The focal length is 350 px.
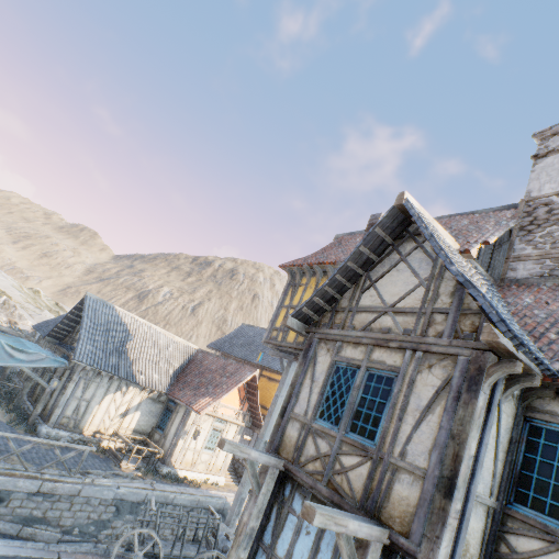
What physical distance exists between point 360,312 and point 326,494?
365 cm

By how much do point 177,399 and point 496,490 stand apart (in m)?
14.9

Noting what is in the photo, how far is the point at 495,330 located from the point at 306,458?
162 inches

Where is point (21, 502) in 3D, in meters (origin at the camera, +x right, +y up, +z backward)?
(-8.06, -6.97, -9.86)

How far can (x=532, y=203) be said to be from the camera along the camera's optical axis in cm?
983

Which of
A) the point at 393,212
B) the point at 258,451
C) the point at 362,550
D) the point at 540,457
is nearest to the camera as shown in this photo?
the point at 362,550

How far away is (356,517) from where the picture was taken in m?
4.78

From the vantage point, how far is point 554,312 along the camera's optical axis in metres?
7.15

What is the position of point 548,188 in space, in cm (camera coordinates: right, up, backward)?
(676, 225, -972)

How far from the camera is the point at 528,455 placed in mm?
5323

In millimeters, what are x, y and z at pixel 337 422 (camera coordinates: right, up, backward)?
(1090, -2767, -6676)

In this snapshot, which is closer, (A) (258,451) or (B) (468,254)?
(A) (258,451)

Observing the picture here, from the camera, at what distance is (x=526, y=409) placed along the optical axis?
5.66m

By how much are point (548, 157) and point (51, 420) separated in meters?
19.8

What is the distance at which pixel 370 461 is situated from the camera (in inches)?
227

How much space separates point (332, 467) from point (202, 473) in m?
13.9

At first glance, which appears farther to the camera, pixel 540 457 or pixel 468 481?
pixel 540 457

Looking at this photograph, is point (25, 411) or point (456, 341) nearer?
point (456, 341)

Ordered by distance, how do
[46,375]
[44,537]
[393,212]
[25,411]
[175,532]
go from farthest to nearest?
1. [46,375]
2. [25,411]
3. [175,532]
4. [44,537]
5. [393,212]

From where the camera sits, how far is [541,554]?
4.64 m

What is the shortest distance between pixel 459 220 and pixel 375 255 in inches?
202

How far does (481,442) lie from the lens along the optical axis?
5019 mm

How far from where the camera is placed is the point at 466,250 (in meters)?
8.48
